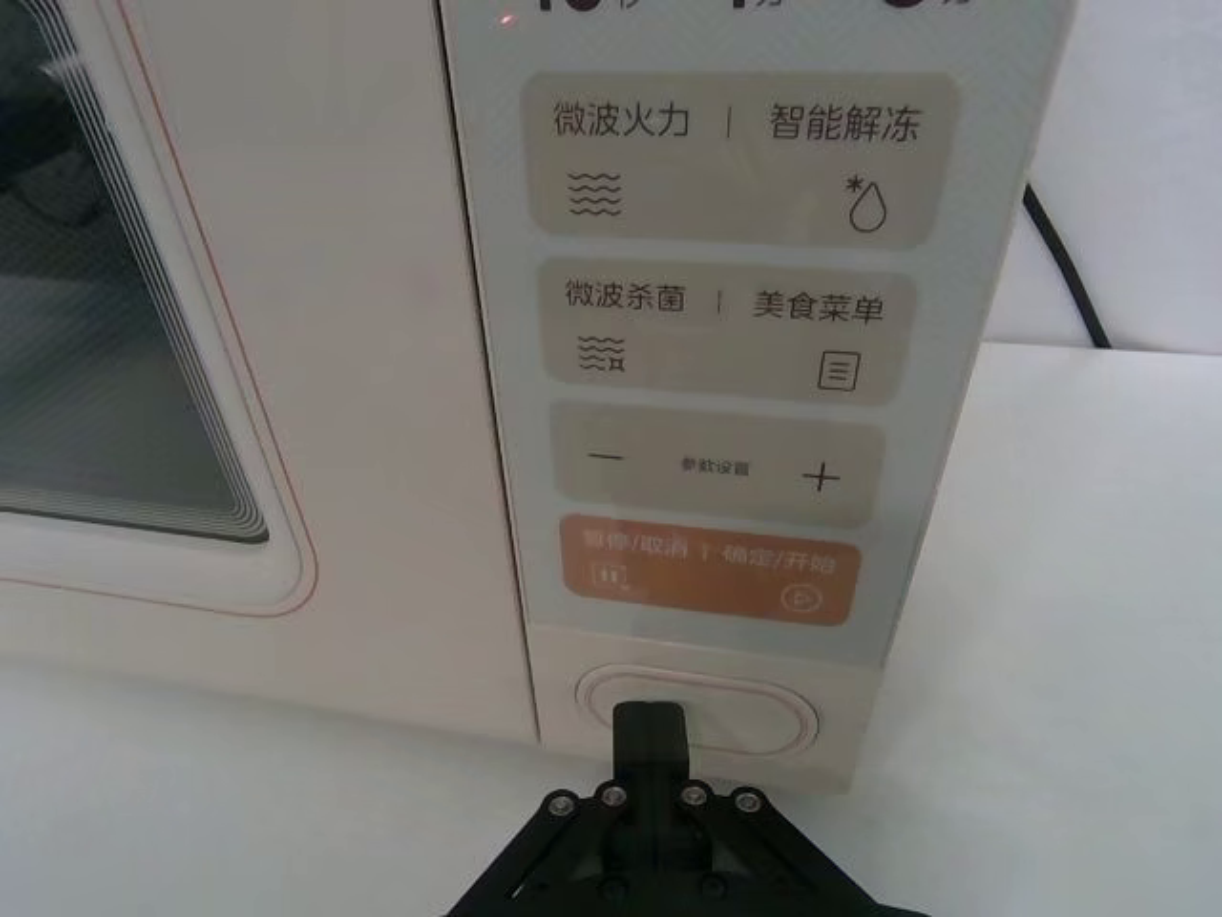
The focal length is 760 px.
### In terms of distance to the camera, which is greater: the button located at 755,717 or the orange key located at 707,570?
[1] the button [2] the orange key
1

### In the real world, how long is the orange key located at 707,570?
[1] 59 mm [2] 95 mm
1

